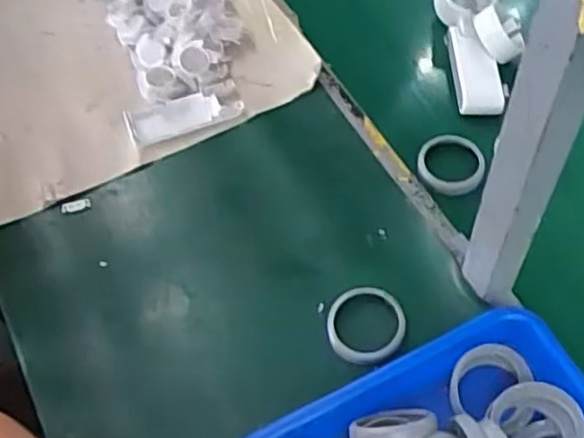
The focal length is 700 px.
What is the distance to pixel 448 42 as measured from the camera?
712 millimetres

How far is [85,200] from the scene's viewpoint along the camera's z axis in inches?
25.10

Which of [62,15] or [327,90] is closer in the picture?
[327,90]

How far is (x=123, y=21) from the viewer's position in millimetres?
749

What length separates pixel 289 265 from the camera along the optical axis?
1.929 feet

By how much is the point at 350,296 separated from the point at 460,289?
0.283 ft

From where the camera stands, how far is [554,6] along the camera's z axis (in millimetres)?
309

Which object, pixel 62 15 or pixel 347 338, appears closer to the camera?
pixel 347 338

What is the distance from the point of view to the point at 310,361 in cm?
53.0

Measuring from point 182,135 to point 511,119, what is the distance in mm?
365

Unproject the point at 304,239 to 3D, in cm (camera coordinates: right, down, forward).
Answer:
(1.1, 1.7, 59.7)

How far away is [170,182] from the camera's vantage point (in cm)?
65.1

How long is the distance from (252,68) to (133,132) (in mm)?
134

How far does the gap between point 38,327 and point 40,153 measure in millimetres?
197

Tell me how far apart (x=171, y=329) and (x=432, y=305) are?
0.210 m

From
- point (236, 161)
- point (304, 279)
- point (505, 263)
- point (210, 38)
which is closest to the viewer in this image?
point (505, 263)

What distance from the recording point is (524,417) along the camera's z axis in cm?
47.7

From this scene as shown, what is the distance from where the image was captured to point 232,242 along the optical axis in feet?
2.018

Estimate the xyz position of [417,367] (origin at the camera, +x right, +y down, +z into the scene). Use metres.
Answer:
(0.089, 0.106, 0.493)

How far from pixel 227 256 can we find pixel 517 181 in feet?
0.938

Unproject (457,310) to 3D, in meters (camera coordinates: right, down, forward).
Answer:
(0.126, 0.070, 0.527)

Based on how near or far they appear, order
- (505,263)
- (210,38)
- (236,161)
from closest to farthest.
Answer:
(505,263), (236,161), (210,38)

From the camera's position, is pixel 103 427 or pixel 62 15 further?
pixel 62 15
